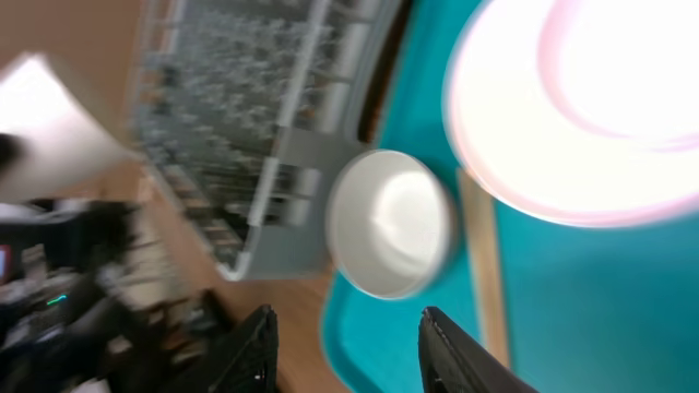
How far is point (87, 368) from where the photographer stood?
0.394 m

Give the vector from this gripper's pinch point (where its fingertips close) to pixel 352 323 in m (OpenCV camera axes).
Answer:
(0.006, 0.099, 0.274)

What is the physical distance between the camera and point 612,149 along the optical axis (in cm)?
22.1

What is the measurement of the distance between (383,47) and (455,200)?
0.505 ft

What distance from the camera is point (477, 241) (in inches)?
10.96

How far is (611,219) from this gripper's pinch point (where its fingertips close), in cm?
19.5

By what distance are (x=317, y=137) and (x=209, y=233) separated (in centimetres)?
18.4

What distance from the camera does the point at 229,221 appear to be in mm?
453

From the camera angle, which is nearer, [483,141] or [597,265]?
[597,265]

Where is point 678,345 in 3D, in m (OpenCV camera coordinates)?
(0.188, 0.085, 0.199)

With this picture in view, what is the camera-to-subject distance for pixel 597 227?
0.210 metres

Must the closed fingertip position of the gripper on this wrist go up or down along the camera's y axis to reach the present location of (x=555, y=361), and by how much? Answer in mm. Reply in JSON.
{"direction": "down", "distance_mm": 79}

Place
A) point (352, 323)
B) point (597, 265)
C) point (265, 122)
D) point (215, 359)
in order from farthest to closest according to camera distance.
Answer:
point (265, 122)
point (352, 323)
point (597, 265)
point (215, 359)

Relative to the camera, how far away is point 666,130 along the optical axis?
0.667 ft

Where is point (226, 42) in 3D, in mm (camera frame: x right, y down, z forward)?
(-187, -239, 551)

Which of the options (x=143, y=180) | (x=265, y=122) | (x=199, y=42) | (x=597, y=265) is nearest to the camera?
(x=597, y=265)

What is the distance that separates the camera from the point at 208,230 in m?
0.413

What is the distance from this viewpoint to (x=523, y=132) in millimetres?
259

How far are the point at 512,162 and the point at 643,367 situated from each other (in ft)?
0.483

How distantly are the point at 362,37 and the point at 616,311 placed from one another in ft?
0.909

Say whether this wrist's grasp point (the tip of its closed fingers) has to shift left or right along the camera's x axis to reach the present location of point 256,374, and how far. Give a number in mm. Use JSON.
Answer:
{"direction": "left", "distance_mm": 20}

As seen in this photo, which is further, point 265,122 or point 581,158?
point 265,122

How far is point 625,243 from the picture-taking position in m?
0.217

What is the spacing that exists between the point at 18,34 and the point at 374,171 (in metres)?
0.664

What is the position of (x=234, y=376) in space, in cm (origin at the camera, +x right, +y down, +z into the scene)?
(-2.0, 3.3, 6.4)

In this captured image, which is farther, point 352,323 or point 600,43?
point 352,323

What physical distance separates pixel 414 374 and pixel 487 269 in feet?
0.394
